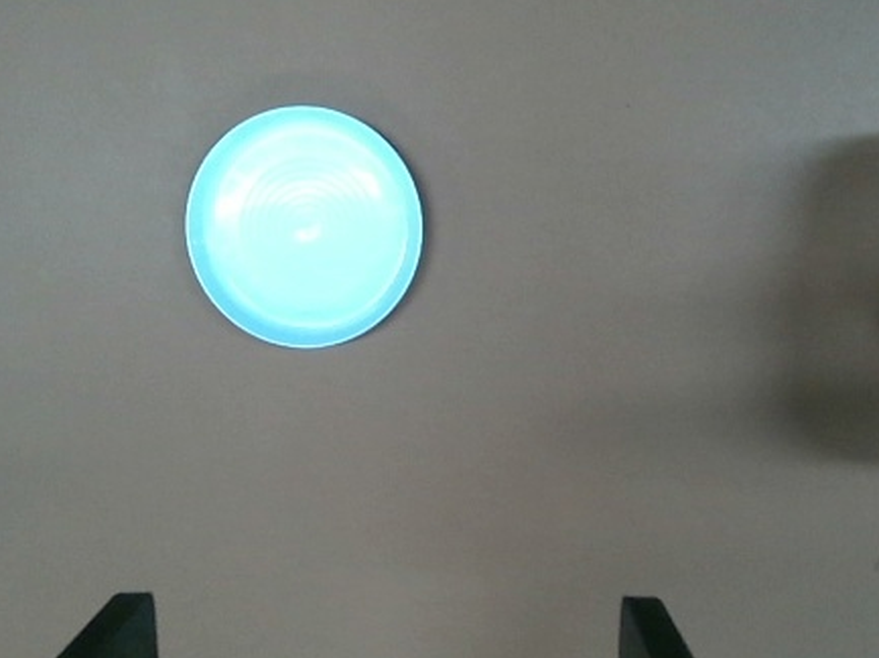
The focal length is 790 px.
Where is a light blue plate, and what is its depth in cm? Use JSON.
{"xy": [301, 204], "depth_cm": 61.4}
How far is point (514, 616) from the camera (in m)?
0.662
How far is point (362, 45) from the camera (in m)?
0.602
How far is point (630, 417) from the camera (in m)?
0.633
